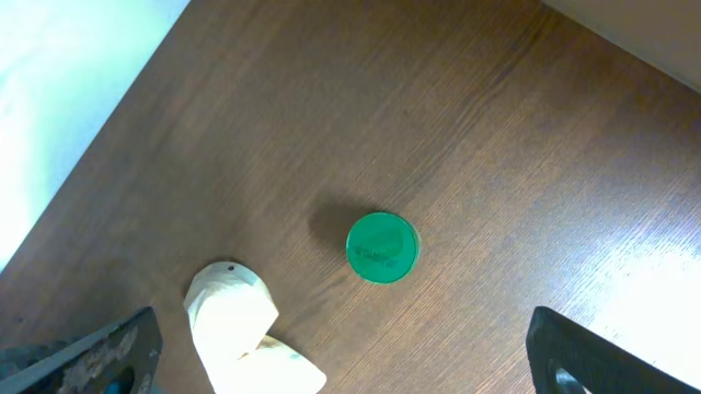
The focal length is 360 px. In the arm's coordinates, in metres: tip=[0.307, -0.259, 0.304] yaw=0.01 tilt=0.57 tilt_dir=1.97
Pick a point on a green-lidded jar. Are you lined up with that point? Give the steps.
Green-lidded jar: at (382, 246)
Spot straight below the gripper: (410, 259)
Error right in the picture ≈ -0.026 m
Error up in the picture ≈ 0.010 m
Picture right, in the arm's axes = (cos(yaw), sin(yaw)) = (cos(0.01), sin(0.01)) = (1.000, 0.010)
Picture up, in the arm's axes = (-sin(yaw), cos(yaw)) = (-0.010, 1.000)
Move = error right × picture right + error up × picture up = -0.026 × (1.000, 0.010) + 0.010 × (-0.010, 1.000) = (-0.026, 0.010) m
New position = tip + move = (0.307, -0.259) + (-0.026, 0.010) = (0.281, -0.249) m
Distance to move = √((-0.026)² + 0.010²) = 0.028 m
Lined up (within 0.02 m)? 0.028 ≥ 0.02, so no
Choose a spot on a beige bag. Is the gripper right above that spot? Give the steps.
Beige bag: at (236, 328)
Spot straight below the gripper: (410, 259)
Error right in the picture ≈ -0.192 m
Error up in the picture ≈ -0.082 m
Picture right, in the arm's axes = (cos(yaw), sin(yaw)) = (cos(0.01), sin(0.01)) = (1.000, 0.010)
Picture up, in the arm's axes = (-sin(yaw), cos(yaw)) = (-0.010, 1.000)
Move = error right × picture right + error up × picture up = -0.192 × (1.000, 0.010) + (-0.082) × (-0.010, 1.000) = (-0.191, -0.084) m
New position = tip + move = (0.307, -0.259) + (-0.191, -0.084) = (0.116, -0.343) m
Distance to move = √((-0.191)² + (-0.084)²) = 0.209 m
Lined up (within 0.02 m)? 0.209 ≥ 0.02, so no
